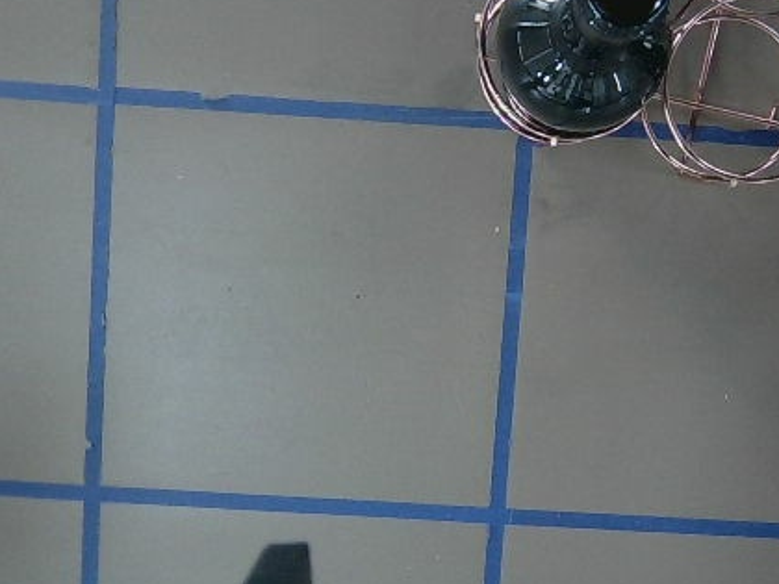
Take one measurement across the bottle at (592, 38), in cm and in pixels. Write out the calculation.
Actual size ≈ 6.8 cm
Edges: (498, 38), (668, 38)
Apparent size = 668 - 498 = 170 px
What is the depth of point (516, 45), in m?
0.340
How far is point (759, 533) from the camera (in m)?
0.530
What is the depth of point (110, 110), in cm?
49.8
